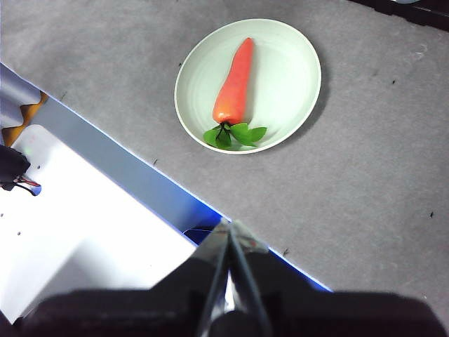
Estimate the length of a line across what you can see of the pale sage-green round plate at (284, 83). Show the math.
True span ~ 19.9 cm
Edge pixels: (175, 86), (319, 86)
Span in the image = 319 - 175 = 144 px
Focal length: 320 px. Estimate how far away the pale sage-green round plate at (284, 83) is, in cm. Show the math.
Distance = focal length * true span / span in the image = 320 * 19.9 / 144 = 44.2 cm
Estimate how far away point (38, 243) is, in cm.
46.0
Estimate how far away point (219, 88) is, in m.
0.46
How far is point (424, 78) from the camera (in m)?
0.38
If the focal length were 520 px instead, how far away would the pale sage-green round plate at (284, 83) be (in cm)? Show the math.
Distance = focal length * true span / span in the image = 520 * 19.9 / 144 = 71.9 cm
